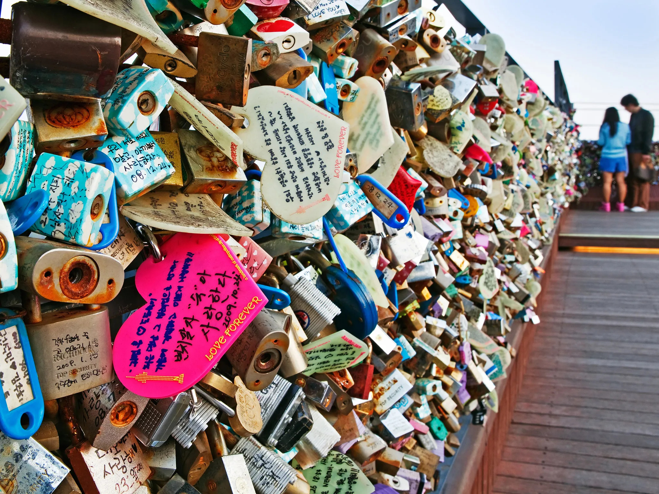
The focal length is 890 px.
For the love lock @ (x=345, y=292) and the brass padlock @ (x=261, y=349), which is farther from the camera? The love lock
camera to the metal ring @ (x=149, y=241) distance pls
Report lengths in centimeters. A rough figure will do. Around 44 cm
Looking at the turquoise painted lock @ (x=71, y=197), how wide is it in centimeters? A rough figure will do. Around 4 cm
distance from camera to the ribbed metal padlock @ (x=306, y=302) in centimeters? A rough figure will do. Around 55 cm
